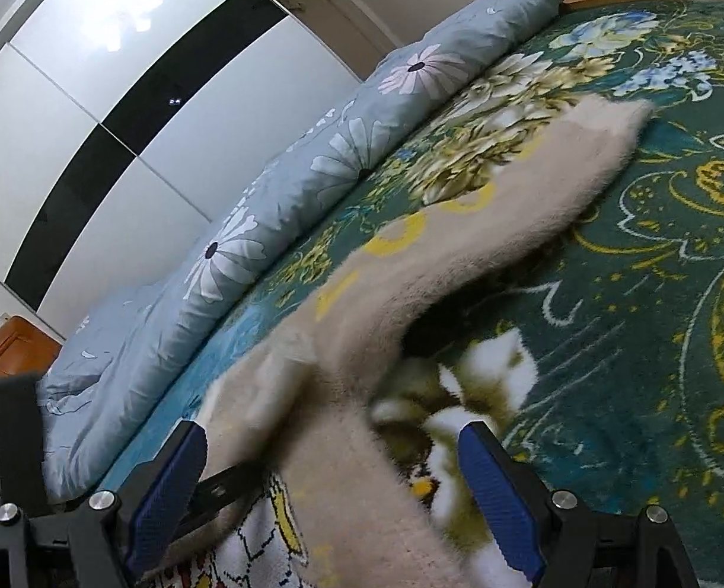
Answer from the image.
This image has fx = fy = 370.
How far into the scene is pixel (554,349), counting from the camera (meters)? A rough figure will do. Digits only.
0.15
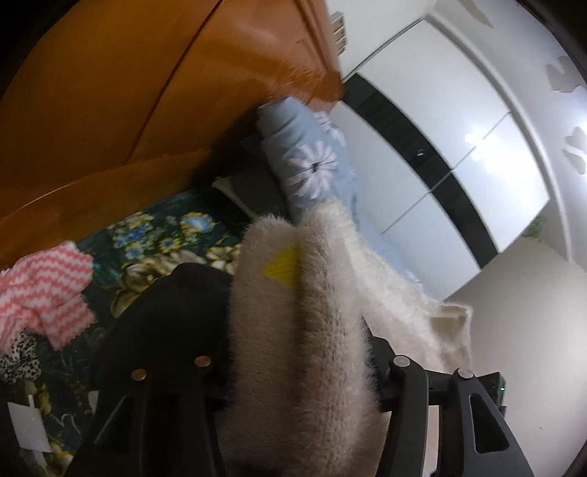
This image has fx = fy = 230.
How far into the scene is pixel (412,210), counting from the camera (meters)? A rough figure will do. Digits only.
1.65
